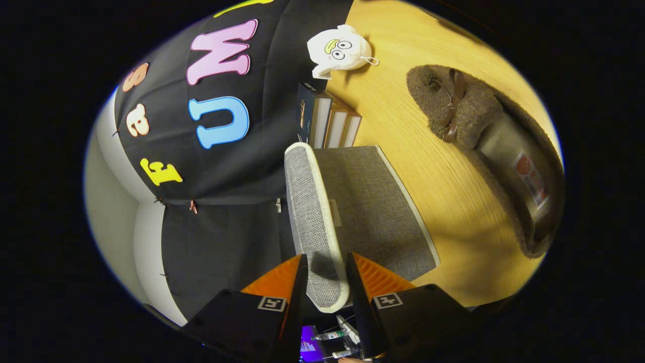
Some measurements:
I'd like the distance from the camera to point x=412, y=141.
232 mm

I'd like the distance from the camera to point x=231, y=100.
574 mm

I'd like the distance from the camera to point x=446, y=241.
181 mm

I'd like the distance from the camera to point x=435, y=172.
200 mm

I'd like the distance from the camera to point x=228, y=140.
760 mm

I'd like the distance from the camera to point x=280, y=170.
1043 mm

